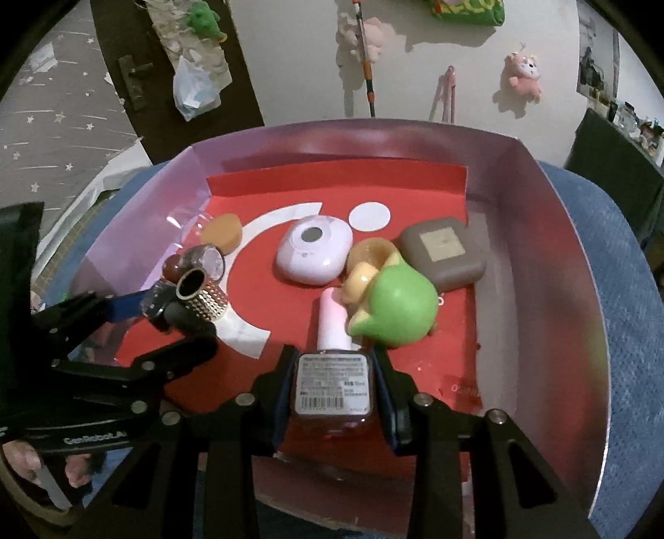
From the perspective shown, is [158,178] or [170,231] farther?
[170,231]

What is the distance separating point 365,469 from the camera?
9.6cm

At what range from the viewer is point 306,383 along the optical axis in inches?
3.82

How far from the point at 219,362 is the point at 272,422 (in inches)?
3.40

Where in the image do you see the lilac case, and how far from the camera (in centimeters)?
[313, 248], 14.9 centimeters

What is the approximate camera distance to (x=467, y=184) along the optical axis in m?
0.175

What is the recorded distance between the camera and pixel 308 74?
970mm

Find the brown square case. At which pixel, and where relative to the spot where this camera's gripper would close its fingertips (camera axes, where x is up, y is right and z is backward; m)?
(444, 253), offset (0.056, 0.062, -0.005)

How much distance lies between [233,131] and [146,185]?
3.851 feet

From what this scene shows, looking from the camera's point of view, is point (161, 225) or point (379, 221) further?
point (161, 225)

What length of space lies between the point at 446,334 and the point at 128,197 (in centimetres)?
56.8

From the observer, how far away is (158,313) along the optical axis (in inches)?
5.72

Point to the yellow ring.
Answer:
(371, 253)

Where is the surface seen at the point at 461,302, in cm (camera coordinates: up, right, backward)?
(-0.8, 7.5, -13.5)

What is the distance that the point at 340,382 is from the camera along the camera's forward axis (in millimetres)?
97

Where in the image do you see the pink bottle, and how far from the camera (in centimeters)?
[332, 377], 9.9 centimeters

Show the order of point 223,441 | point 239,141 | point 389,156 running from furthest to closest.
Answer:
1. point 239,141
2. point 389,156
3. point 223,441

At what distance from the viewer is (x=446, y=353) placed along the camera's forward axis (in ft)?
0.397

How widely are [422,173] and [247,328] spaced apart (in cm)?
17.3

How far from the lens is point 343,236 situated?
0.503 feet

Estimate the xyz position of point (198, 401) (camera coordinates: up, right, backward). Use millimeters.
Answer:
(-68, -80, -127)
